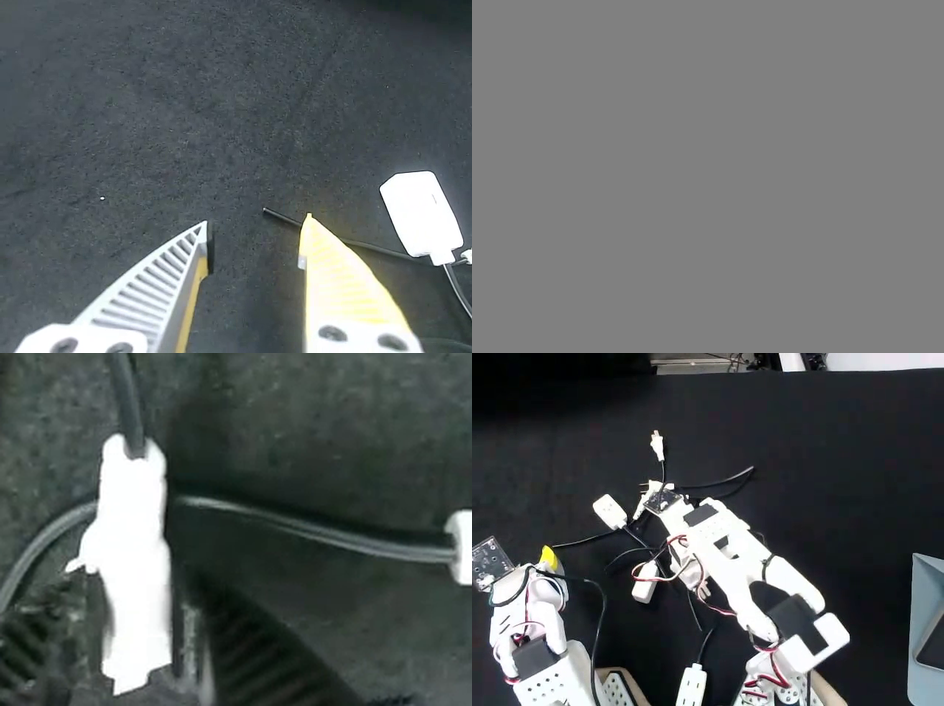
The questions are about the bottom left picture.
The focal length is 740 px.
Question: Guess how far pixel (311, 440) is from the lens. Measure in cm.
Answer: ~11.9 cm.

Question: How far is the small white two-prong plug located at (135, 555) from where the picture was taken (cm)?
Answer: ~11.4 cm.

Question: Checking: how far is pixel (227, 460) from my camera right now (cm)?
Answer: ~12.1 cm.

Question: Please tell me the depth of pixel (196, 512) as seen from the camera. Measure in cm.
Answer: ~12.6 cm.

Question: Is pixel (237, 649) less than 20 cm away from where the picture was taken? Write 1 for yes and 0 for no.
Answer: 1

